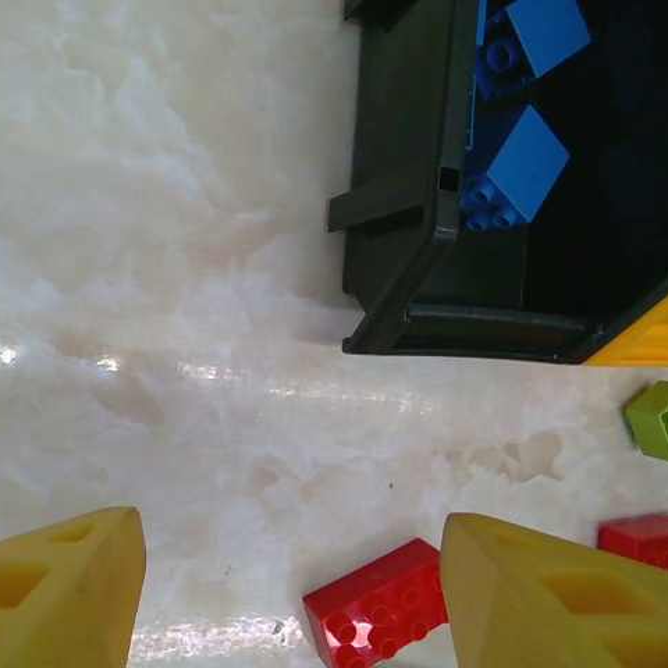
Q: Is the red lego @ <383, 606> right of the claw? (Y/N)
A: Y
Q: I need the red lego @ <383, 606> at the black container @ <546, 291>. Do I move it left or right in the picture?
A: right
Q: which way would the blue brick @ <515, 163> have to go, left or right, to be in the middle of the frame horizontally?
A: left
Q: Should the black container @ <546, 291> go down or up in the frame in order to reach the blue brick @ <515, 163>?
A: up
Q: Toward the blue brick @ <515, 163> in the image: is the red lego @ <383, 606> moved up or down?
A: up
